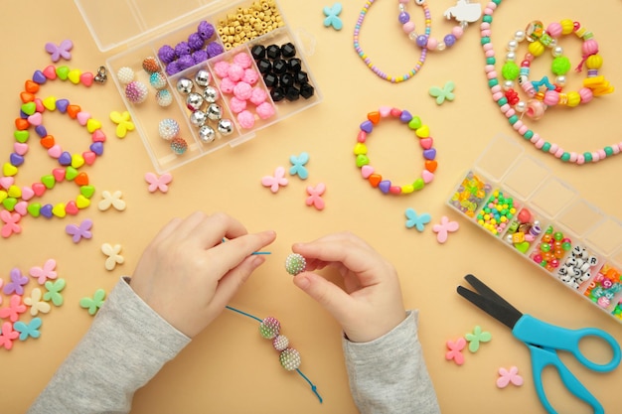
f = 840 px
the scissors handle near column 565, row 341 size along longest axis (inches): 2.9
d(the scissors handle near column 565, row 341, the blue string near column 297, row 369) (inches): 7.2
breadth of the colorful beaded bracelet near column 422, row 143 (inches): 2.2
